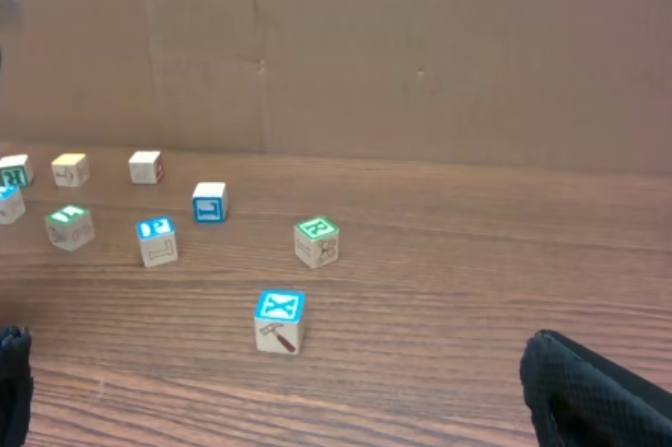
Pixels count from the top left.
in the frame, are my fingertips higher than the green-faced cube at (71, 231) no
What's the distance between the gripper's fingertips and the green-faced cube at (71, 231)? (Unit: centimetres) 41.1
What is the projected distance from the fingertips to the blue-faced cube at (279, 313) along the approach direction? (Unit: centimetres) 18.5
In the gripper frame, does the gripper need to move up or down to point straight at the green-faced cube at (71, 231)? down
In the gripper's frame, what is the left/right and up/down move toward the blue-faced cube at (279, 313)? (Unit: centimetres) left: 0.8 and down: 14.8
